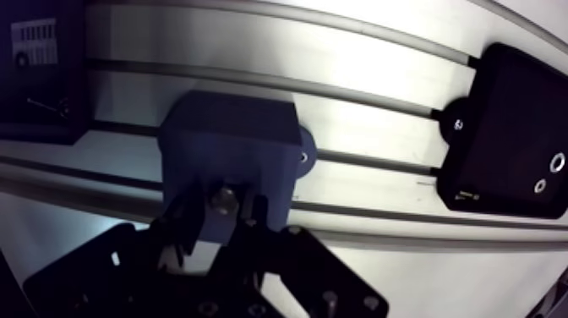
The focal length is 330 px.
**is the spot at pixel (452, 285) behind the spot at pixel (22, 212) depth-wise
Answer yes or no.**
yes

**Could you estimate how far the spot at pixel (367, 270) is from the camera? Answer in centimeters. Use a full sentence.**
From the lens, the spot at pixel (367, 270) is about 29.6 centimetres away.

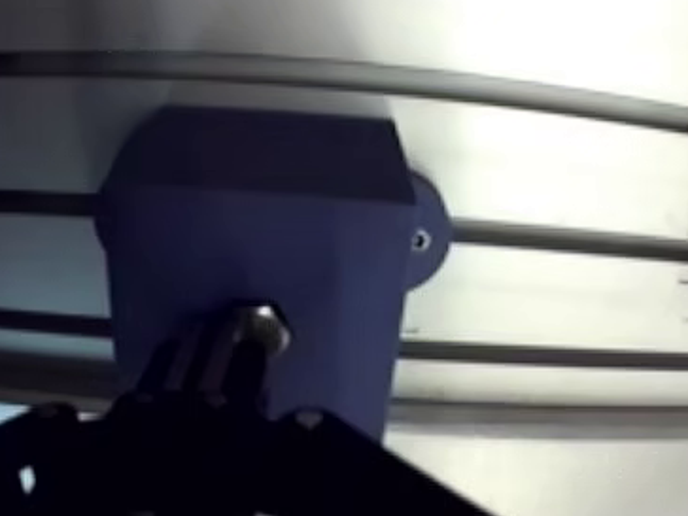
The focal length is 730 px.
**is the spot at pixel (42, 312) behind the spot at pixel (182, 176) depth-wise
Answer yes or no.**
yes

**Could you estimate how far the spot at pixel (299, 397) is from the camera? Answer in centimeters. Use a full sentence.**
From the lens, the spot at pixel (299, 397) is about 18.8 centimetres away.

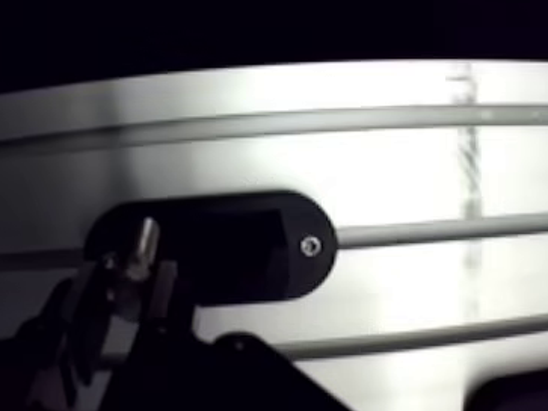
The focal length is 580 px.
**Could you estimate how far the spot at pixel (453, 312) is from the camera? Answer in centimeters. Use a full sentence.**
From the lens, the spot at pixel (453, 312) is about 25.4 centimetres away.

